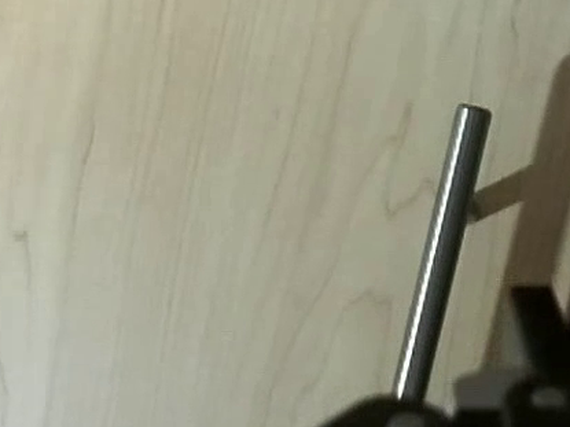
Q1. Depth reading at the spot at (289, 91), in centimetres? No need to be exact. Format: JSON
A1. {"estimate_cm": 37}

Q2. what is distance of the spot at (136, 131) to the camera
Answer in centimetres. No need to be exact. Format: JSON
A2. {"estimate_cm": 40}

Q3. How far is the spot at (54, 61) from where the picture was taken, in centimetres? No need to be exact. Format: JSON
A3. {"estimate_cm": 41}

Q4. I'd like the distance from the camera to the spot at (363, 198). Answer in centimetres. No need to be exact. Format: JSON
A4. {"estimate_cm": 36}

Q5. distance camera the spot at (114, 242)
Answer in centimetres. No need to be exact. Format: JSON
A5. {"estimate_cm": 40}

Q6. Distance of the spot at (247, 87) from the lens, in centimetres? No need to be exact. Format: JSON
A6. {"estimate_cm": 38}

